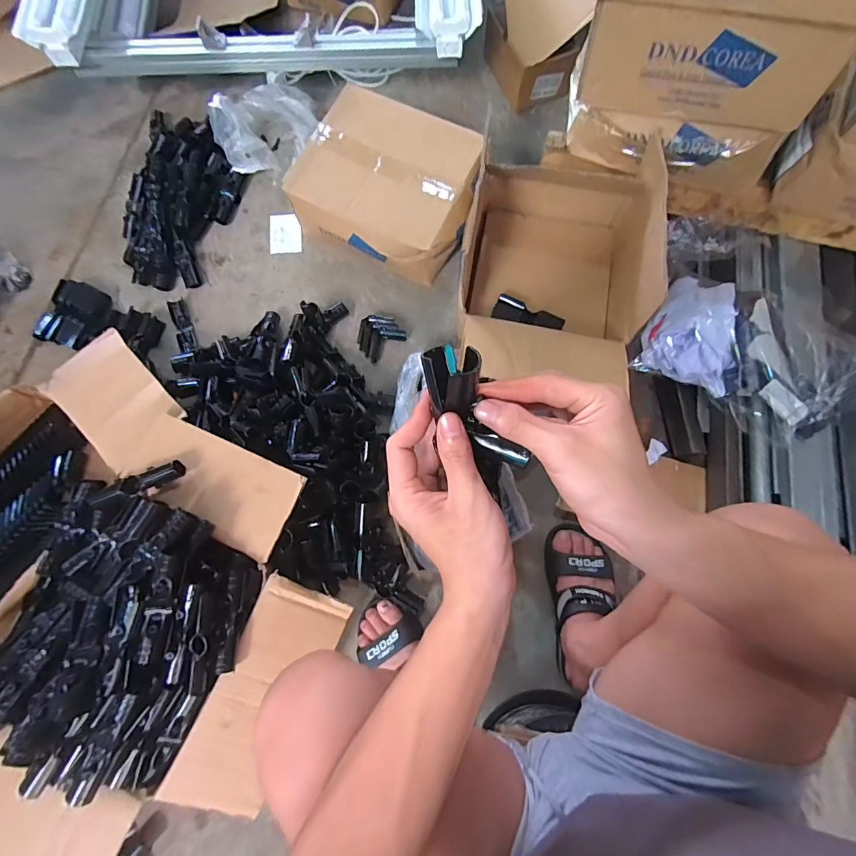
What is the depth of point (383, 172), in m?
0.776
